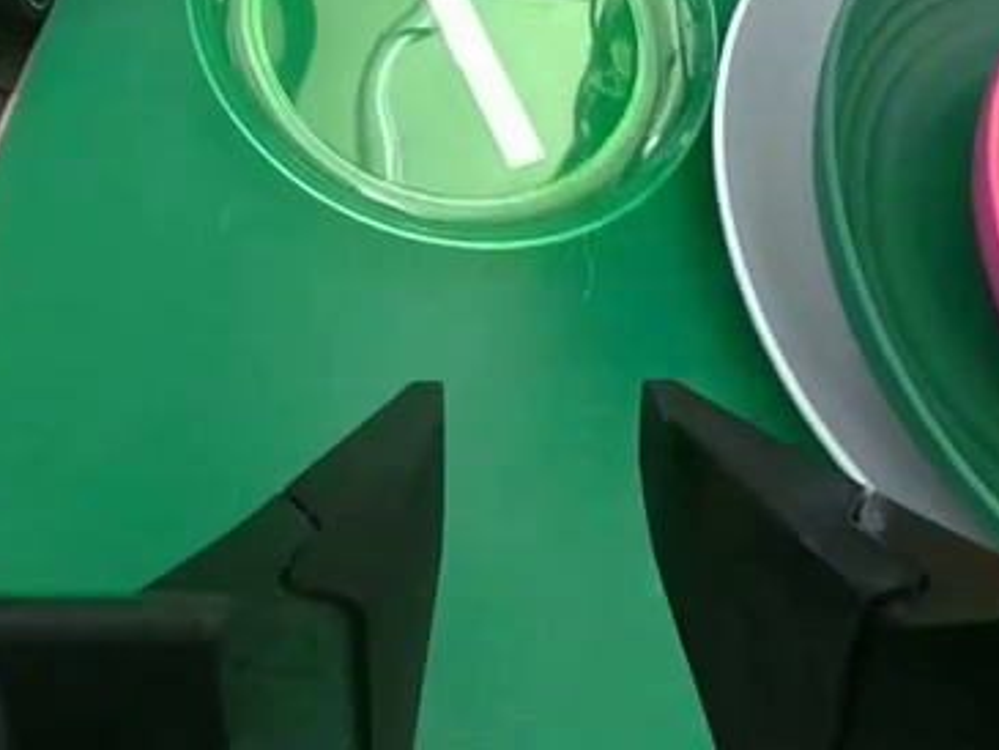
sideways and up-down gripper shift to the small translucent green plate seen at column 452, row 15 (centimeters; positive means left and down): [1.2, -3.0]
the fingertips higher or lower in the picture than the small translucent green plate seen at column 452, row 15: lower
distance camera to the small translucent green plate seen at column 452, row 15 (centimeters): 27.7
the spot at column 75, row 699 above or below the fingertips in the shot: below
